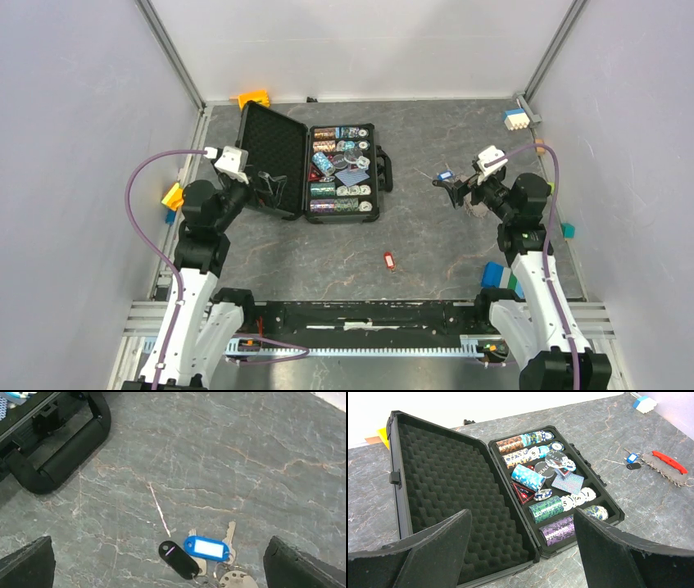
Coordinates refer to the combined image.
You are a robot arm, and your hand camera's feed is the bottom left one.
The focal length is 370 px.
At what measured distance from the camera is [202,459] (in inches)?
17.63

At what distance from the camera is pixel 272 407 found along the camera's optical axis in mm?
524

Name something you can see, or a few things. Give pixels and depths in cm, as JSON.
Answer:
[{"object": "blue tag", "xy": [205, 548], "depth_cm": 38.2}, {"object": "black tag", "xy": [179, 559], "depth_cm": 37.0}]

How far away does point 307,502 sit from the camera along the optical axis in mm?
448

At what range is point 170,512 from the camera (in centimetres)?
39.9

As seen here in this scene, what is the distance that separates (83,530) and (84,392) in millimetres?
148

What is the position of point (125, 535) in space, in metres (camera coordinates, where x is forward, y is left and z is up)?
(0.374, 0.049, -0.048)

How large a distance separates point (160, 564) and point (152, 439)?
159 millimetres

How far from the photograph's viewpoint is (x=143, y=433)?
0.449 m

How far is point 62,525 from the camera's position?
0.365 metres

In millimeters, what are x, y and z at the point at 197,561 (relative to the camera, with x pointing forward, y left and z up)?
(378, -26, -74)

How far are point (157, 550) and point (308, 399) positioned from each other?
342 mm

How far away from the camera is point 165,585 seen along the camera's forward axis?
356mm

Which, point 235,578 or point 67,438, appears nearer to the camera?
point 235,578

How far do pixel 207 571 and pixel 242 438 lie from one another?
19.1cm

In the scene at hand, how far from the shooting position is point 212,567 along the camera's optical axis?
0.377 meters

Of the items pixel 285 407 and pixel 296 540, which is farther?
pixel 285 407

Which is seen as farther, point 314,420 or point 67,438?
point 314,420
